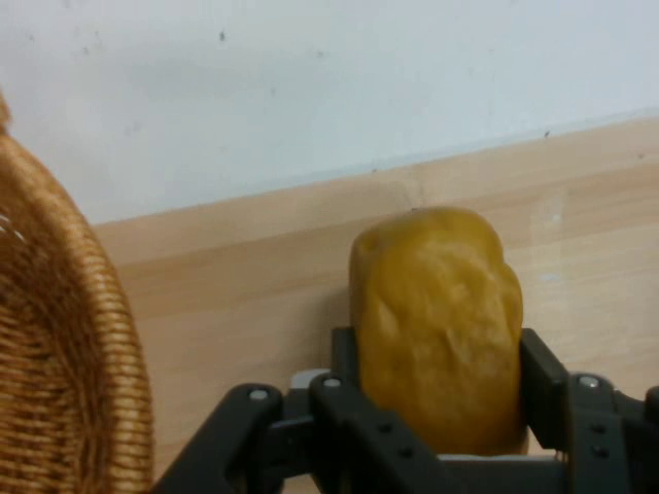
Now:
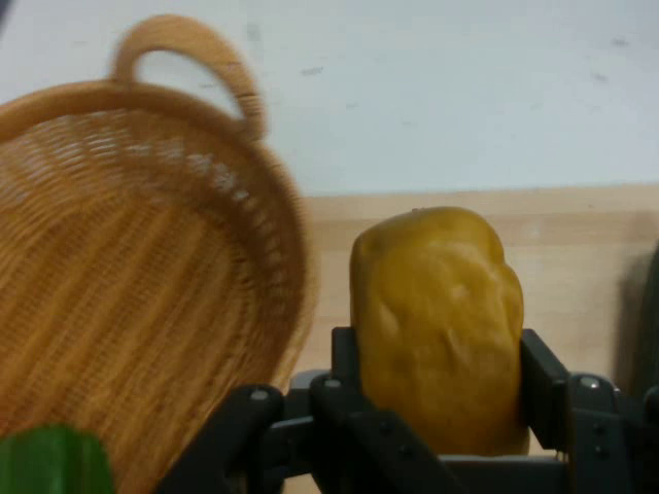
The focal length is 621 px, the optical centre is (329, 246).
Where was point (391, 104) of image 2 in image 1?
[283, 30]
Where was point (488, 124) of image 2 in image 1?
[445, 42]
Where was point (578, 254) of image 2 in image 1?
[628, 246]
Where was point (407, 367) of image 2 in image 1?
moved
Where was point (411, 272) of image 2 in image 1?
moved
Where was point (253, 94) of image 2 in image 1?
out of view
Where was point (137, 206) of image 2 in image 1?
out of view
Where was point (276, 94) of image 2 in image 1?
[87, 39]
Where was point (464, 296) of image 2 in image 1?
moved
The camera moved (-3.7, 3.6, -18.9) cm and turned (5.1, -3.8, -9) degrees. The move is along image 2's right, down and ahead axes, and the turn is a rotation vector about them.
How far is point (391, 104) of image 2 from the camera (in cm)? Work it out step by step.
In image 1: (283, 30)
Lens distortion: small
Corrected for the turn = (283, 30) rotated by (-5.1, 3.8, 9) degrees = (354, 89)
Shift in x = 354 − 391 = -37 px
Pixels from centre = 354 − 329 = 25 px
Depth = (focal length × move right − pixels from centre × move ahead) / shift = (621 × (-3.7) − 25 × (-18.9)) / (-37) = (-2297.7 − (-472.5)) / (-37) = -1825.2 / (-37) = 49.3 cm
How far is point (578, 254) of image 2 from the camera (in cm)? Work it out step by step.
In image 1: (628, 246)
Lens distortion: small
Corrected for the turn = (628, 246) rotated by (-5.1, 3.8, 9) degrees = (675, 354)
Shift in y = 354 − 254 = 100 px
Pixels from centre = 354 − 246 = 108 px
Depth = (focal length × move down − pixels from centre × move ahead) / shift = (621 × 3.6 − 108 × (-18.9)) / 100 = (2235.6 − (-2041.2)) / 100 = 4276.8 / 100 = 42.8 cm
